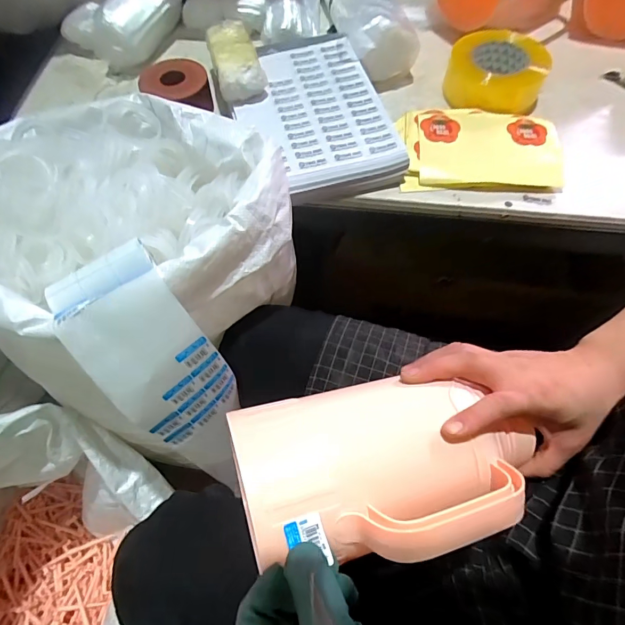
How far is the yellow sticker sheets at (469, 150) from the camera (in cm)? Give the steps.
Opposite edges: (407, 150), (563, 150)
Actual size ≈ 21.6 cm
Size in pixels = 563 - 407 = 156 px
Focal length ≈ 410 px
Depth = focal length · actual size / size in pixels = 410 · 21.6 / 156 = 56.8 cm
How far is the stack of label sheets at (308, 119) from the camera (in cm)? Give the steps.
Opposite edges: (272, 46), (355, 196)
Actual size ≈ 24.7 cm
Size in pixels = √((355 - 272)² + (196 - 46)²) = 171 px
Depth = focal length · actual size / size in pixels = 410 · 24.7 / 171 = 59.2 cm
